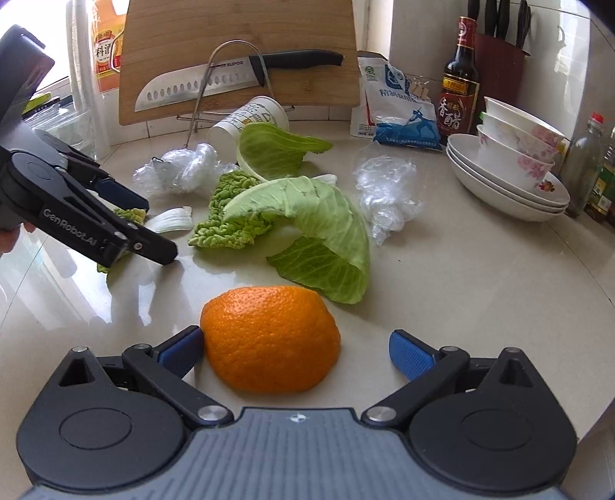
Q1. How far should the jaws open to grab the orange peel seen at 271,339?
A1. approx. 7.0 cm

